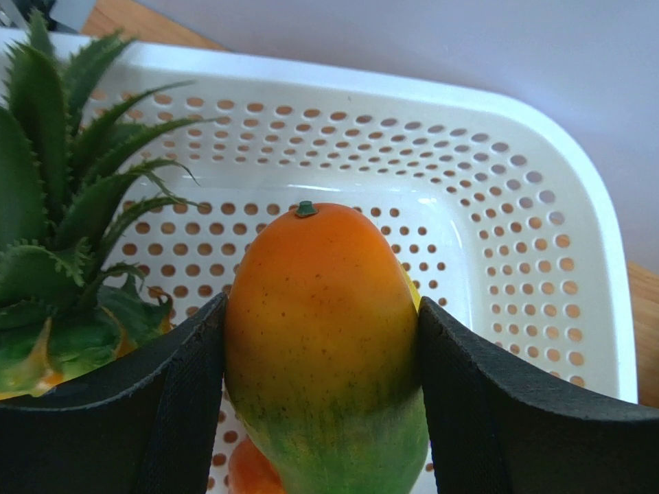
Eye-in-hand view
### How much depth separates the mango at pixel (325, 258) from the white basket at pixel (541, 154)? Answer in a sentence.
The white basket at pixel (541, 154) is farther from the camera than the mango at pixel (325, 258) by 7.7 cm.

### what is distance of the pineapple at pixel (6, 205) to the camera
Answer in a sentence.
The depth of the pineapple at pixel (6, 205) is 11.4 cm.

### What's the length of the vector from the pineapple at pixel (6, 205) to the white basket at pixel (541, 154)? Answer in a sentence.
The vector from the pineapple at pixel (6, 205) to the white basket at pixel (541, 154) has a length of 20.6 cm.

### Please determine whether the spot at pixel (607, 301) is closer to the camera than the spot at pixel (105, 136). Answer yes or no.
No

